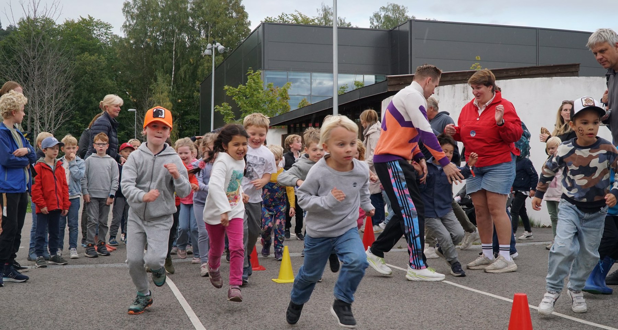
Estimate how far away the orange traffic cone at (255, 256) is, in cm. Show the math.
Edge pixels: (254, 245), (265, 269)
Physical size ≈ 35.9 cm
Apparent size = √((265 − 254)² + (269 − 245)²) = 26 px
Focal length ≈ 540 px
Depth = focal length × physical size / apparent size = 540 × 35.9 / 26 = 745.6 cm
